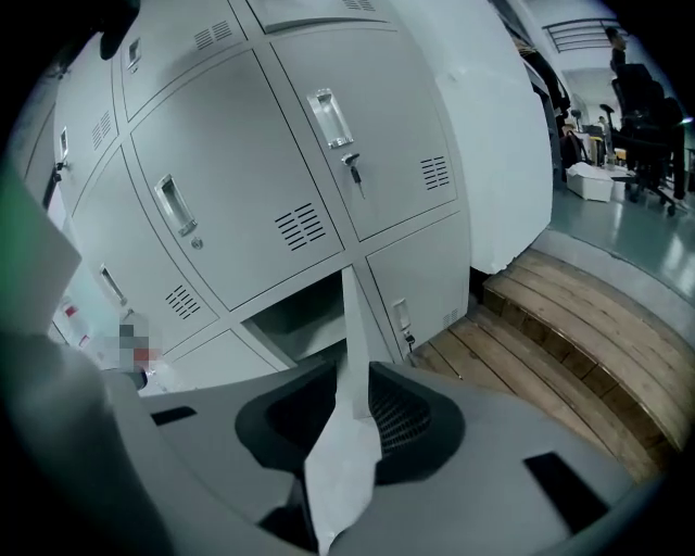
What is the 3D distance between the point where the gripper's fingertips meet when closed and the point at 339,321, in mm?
425

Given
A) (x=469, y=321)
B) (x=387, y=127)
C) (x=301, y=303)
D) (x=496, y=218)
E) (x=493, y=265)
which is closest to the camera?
(x=387, y=127)

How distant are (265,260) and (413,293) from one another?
35.5cm

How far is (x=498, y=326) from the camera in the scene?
0.45 m

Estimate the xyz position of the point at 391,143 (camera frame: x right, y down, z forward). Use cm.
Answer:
(7.9, -25.4, 25.6)

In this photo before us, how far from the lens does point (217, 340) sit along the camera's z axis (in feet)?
1.00

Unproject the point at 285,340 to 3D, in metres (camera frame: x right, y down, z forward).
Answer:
(-0.232, 0.225, 0.541)

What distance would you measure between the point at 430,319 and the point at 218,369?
0.64 meters

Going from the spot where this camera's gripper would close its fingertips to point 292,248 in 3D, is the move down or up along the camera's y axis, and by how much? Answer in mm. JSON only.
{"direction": "up", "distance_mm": 106}

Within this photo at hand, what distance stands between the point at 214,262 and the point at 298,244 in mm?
162

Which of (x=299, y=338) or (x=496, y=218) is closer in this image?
(x=496, y=218)

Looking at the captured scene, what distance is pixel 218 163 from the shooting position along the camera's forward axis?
0.19 meters

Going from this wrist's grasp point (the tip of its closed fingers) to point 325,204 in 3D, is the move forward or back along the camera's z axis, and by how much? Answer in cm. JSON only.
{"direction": "forward", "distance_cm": 16.5}

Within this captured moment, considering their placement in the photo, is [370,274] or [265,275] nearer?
[265,275]

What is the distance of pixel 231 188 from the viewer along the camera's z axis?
0.22m

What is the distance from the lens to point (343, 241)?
30.6cm

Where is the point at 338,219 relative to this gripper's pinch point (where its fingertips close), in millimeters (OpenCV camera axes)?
(-15, -158, 181)

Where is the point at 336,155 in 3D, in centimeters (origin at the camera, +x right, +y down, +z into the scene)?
(-2.4, -20.9, 24.3)

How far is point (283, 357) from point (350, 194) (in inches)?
16.87

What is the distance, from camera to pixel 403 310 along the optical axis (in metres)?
0.42

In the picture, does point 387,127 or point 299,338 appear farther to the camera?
point 299,338

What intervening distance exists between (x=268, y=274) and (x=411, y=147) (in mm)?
375

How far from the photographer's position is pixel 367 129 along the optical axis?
0.24 metres

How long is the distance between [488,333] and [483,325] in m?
0.04

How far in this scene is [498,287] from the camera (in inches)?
17.91

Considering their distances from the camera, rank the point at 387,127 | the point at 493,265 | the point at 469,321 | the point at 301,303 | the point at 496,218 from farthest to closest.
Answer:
the point at 301,303, the point at 469,321, the point at 493,265, the point at 496,218, the point at 387,127

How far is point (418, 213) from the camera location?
1.073 ft
